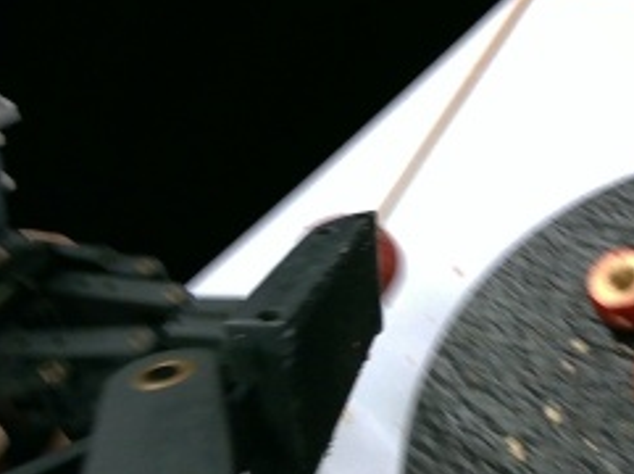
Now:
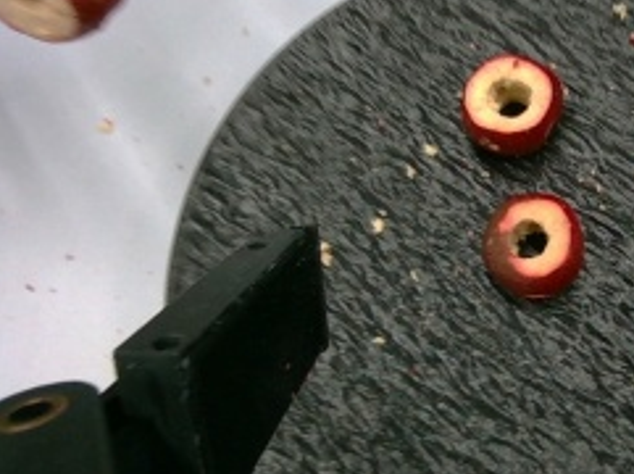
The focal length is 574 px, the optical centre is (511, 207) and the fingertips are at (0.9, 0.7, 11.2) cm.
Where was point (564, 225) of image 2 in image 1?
out of view
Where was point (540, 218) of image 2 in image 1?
out of view
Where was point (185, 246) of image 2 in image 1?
[411, 468]
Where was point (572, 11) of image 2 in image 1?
out of view
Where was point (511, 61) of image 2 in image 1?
[614, 254]
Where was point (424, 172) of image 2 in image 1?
[580, 365]
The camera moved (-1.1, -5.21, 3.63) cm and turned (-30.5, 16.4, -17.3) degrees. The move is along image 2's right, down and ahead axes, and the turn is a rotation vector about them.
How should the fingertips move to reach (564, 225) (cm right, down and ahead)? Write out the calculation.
In image 1: out of view, so can't triangulate
Depth by eye ≈ 15.5 cm
Right of the camera = (x - centre x) · depth / focal length = (564 - 511) · 15.5 / 574 = 1.4 cm
Down from the camera = (y - centre y) · depth / focal length = (225 - 207) · 15.5 / 574 = 0.5 cm
From the fingertips = (right, down, depth) - fingertips = (1.4, 0.5, 15.5) - (0.9, 0.7, 11.2) = (0.5, -0.2, 4.3) cm
Would closing now pinch that exact spot? no
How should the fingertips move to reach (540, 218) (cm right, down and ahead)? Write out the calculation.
In image 1: out of view, so can't triangulate
Depth by eye ≈ 15.7 cm
Right of the camera = (x - centre x) · depth / focal length = (540 - 511) · 15.7 / 574 = 0.8 cm
Down from the camera = (y - centre y) · depth / focal length = (218 - 207) · 15.7 / 574 = 0.3 cm
From the fingertips = (right, down, depth) - fingertips = (0.8, 0.3, 15.7) - (0.9, 0.7, 11.2) = (-0.1, -0.4, 4.5) cm
Would closing now pinch that exact spot? no
